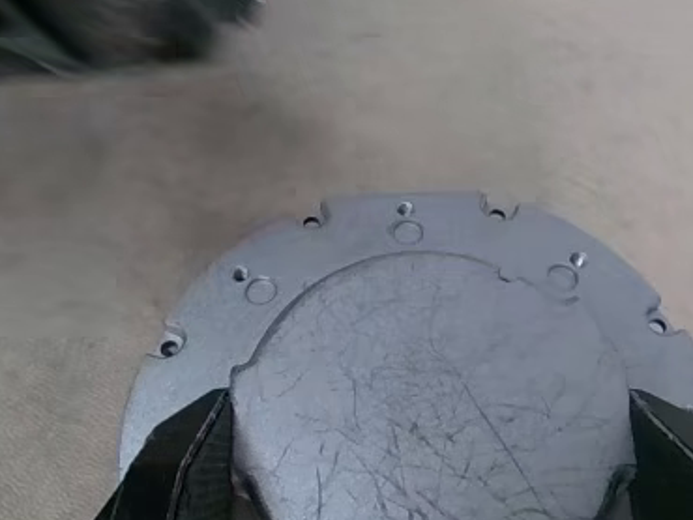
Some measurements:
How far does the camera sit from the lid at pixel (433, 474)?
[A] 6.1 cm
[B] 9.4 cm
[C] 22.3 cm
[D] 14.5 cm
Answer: B
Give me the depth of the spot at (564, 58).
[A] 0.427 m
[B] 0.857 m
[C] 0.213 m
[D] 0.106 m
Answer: C
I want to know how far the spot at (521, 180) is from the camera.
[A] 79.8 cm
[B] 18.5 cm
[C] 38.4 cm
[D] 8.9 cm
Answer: B
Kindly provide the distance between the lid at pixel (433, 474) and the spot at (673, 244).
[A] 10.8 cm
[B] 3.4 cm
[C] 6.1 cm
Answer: A
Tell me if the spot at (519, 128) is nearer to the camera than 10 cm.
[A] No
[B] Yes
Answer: A
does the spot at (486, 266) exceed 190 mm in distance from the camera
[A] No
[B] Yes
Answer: A
